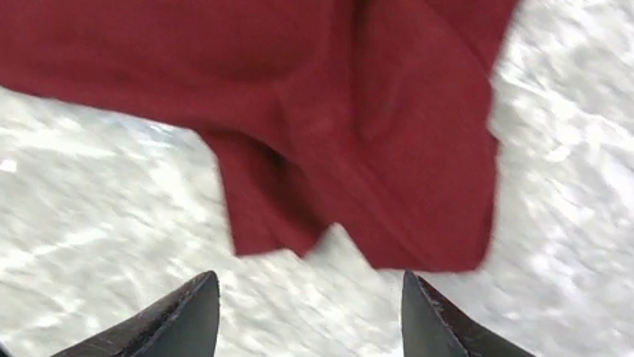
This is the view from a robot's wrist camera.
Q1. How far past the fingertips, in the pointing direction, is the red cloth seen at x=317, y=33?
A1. approx. 12.1 cm

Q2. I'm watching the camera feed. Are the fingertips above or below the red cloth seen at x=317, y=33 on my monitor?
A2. below

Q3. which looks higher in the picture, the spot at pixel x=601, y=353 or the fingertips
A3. the fingertips

